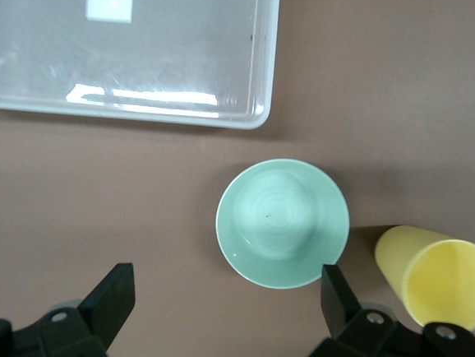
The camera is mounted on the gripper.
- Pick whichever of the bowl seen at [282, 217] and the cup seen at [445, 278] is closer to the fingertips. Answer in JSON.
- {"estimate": "bowl"}
